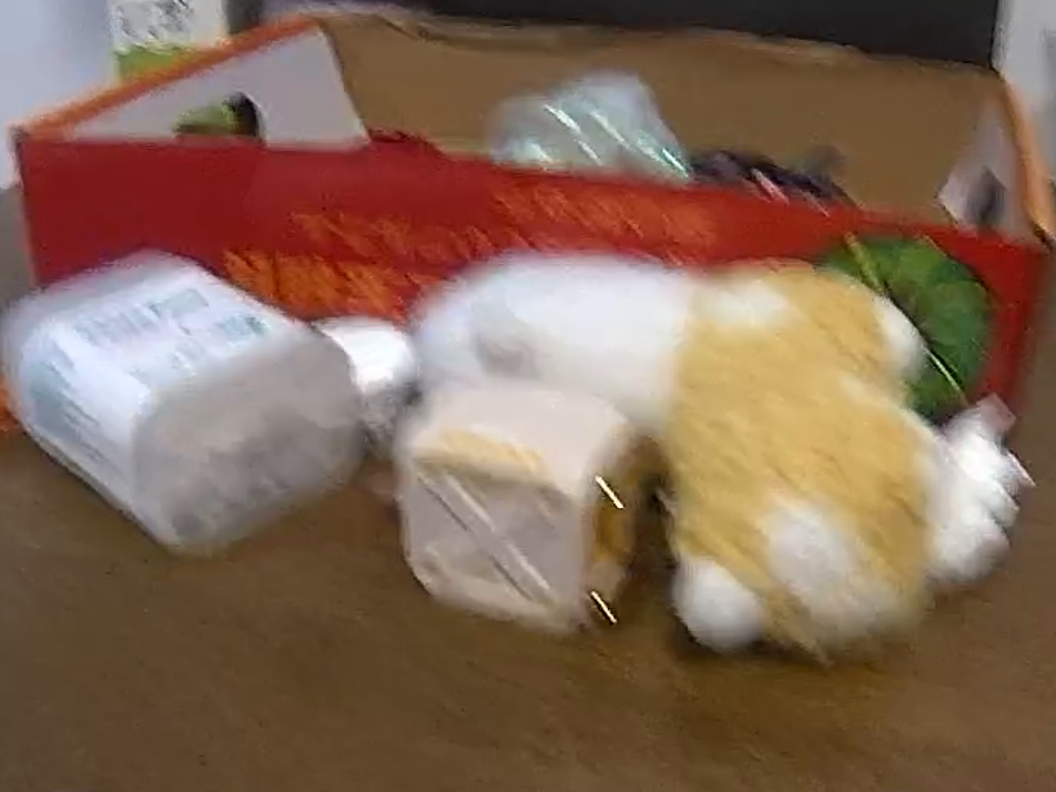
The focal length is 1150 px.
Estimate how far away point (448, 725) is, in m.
0.23
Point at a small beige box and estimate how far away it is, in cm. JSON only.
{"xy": [521, 485], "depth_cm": 23.2}
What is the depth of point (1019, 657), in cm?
24.0
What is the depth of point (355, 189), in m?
0.32
